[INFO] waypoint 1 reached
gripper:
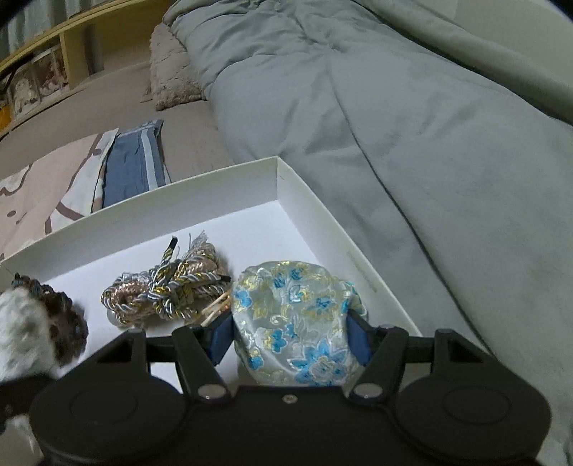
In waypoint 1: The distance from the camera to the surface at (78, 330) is 15.4 cm.
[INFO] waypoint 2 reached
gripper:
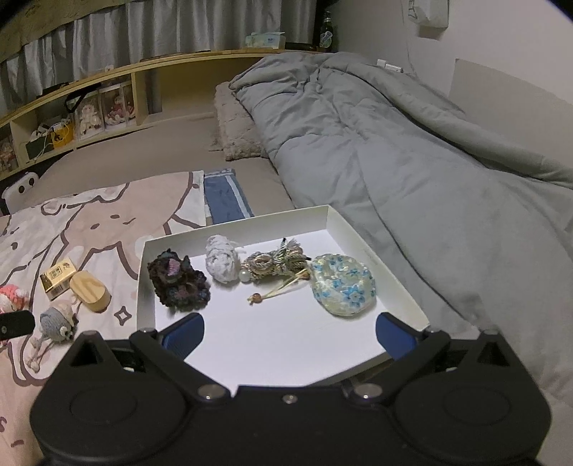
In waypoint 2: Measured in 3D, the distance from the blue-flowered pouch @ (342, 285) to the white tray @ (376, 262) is 6.1 cm.
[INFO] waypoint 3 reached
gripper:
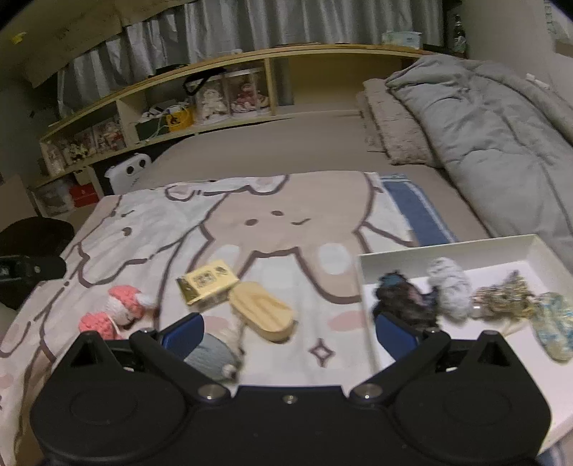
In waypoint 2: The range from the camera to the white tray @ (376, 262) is 35.4 cm.
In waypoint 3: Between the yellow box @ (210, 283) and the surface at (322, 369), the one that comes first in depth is the surface at (322, 369).
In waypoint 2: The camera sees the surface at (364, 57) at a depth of 74.2 cm.
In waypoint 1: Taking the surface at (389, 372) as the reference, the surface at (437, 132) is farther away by 8.3 cm.
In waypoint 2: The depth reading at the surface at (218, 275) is 34.5 cm.
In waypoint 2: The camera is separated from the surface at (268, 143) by 64.6 cm.
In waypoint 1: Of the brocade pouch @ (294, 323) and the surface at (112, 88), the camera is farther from the surface at (112, 88).
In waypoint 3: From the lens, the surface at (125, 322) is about 29.3 cm away.
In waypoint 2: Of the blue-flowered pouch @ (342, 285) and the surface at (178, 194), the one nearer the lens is the blue-flowered pouch @ (342, 285).
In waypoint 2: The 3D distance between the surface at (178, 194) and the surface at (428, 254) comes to 49.6 cm.
